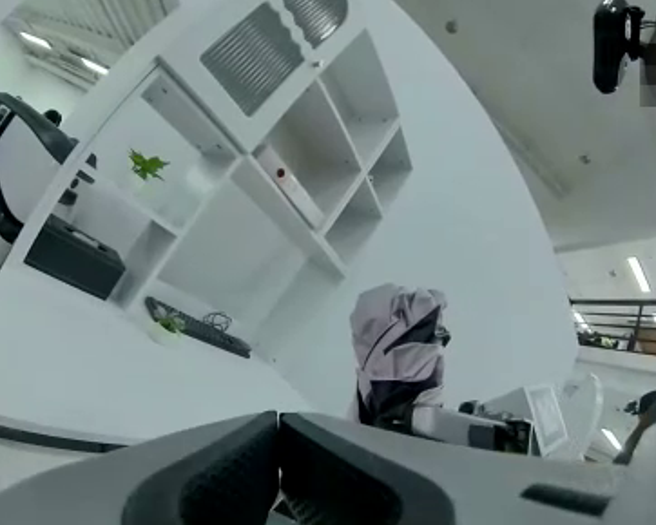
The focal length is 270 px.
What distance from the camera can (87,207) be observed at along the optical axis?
3.213 feet

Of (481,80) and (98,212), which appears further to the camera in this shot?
(481,80)

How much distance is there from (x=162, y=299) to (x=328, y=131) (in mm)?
786

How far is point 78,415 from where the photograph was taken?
0.201m

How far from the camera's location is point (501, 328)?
1.540 m

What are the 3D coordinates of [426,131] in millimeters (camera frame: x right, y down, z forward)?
(585, -753, 1517)

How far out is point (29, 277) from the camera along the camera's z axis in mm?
317

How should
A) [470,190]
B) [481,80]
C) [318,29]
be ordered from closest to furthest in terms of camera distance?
1. [318,29]
2. [470,190]
3. [481,80]

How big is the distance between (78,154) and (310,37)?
0.624 m

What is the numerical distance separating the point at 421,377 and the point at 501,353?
67.50 inches

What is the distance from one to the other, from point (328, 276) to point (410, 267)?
0.432 m

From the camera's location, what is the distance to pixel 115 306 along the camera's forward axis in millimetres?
507

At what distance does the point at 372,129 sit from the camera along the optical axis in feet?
3.518

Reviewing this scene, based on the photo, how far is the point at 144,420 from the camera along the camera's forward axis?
11.14 inches

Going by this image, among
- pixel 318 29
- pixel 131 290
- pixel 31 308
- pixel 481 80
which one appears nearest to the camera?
pixel 31 308

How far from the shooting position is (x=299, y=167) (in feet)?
3.373

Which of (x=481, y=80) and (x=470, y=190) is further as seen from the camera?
(x=481, y=80)

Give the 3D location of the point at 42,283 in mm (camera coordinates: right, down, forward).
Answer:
(-524, 30, 338)

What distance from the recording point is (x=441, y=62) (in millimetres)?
1722

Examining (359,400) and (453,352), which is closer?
(359,400)

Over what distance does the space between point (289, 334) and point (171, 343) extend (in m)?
0.602

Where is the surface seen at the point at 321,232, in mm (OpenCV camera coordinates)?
(-20, -101, 926)

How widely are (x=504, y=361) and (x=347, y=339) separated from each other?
1.131 meters
